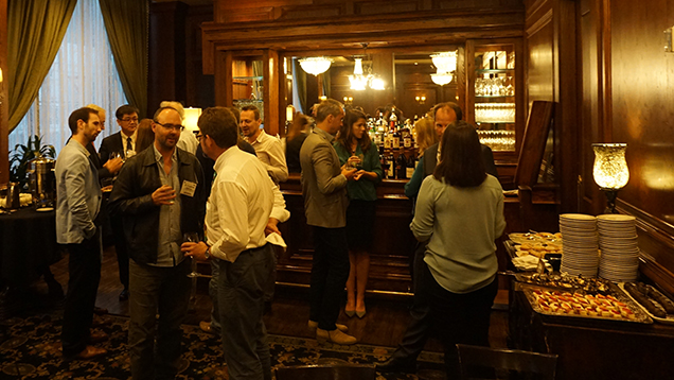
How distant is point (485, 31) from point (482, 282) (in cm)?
382

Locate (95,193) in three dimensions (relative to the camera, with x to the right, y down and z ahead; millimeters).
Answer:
(-1653, 25, 3531)

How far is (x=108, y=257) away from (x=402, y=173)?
409 cm

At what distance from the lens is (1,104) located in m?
5.53

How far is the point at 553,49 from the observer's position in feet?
14.0

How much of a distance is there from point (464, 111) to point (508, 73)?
0.64m

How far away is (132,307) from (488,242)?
6.19ft

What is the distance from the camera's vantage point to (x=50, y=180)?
4.41 m

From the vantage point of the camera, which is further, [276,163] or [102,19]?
[102,19]

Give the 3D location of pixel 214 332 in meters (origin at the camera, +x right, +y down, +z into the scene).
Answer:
(-0.92, 1.07, 3.86)

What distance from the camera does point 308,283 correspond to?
480 centimetres

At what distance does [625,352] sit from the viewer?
6.38ft

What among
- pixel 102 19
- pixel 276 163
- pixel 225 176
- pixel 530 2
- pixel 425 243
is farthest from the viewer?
pixel 102 19

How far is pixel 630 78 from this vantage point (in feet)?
8.84

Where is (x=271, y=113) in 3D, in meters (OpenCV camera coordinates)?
(-0.80, -0.95, 6.35)

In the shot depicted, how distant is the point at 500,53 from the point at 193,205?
450 centimetres

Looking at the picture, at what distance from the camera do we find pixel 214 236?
2.47 metres

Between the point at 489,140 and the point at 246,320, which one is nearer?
the point at 246,320

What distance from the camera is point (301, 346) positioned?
3693mm

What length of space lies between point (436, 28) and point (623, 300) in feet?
13.6

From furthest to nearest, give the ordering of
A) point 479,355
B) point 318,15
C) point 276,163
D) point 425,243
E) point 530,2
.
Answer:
point 318,15, point 530,2, point 276,163, point 425,243, point 479,355

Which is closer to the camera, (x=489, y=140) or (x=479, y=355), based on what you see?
(x=479, y=355)

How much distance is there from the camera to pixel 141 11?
8430 mm
